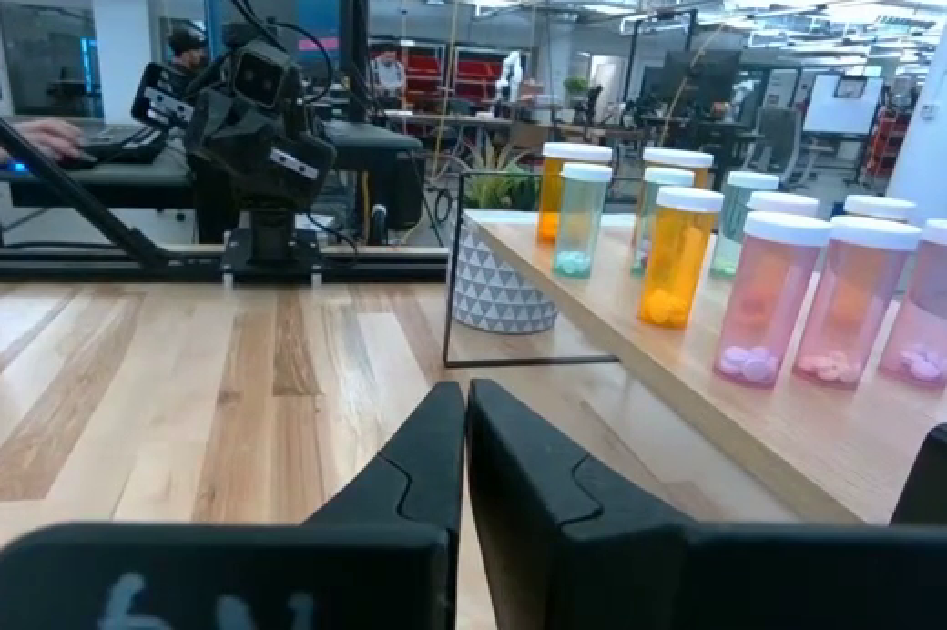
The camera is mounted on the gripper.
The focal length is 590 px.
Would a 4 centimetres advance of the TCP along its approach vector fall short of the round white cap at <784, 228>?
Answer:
yes
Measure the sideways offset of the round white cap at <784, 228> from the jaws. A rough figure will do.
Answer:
My estimate is 12 centimetres to the right.
